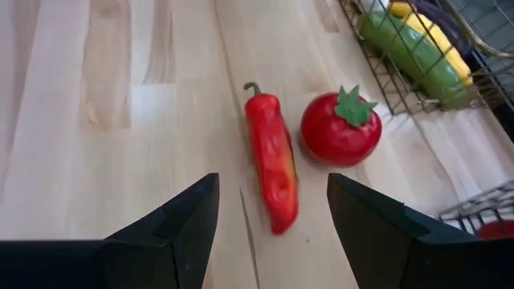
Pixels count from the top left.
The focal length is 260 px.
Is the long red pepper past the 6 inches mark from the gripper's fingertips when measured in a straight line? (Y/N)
N
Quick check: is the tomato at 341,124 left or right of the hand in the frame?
Right
